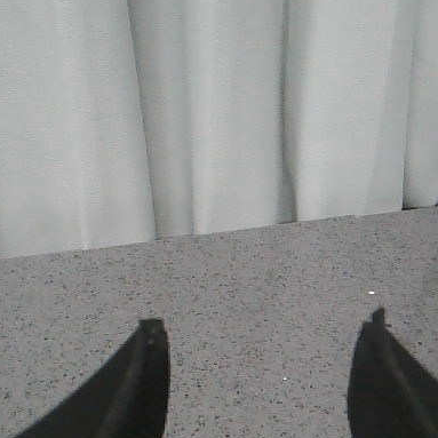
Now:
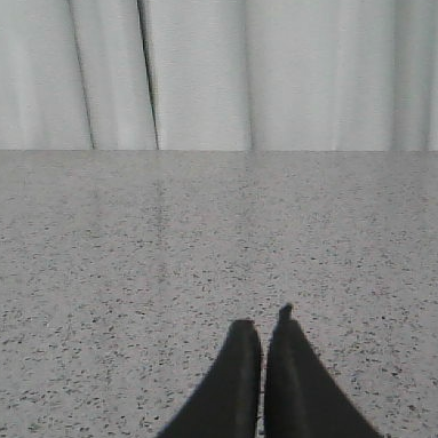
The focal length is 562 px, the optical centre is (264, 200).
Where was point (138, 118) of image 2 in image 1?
out of view
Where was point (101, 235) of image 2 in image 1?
out of view
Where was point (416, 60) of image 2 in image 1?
[171, 144]
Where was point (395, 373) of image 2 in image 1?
out of view
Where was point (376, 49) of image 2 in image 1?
[120, 148]
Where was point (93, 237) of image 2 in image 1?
out of view
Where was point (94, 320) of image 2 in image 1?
out of view
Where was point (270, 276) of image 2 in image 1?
out of view
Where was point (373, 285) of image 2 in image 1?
out of view
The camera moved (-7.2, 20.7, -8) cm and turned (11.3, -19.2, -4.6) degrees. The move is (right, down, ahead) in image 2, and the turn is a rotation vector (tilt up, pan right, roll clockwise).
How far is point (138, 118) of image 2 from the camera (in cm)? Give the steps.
In image 1: out of view, so can't triangulate
Depth by eye ≈ 61.5 cm
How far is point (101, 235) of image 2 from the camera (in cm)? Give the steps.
In image 1: out of view, so can't triangulate
Depth by eye ≈ 42.6 cm
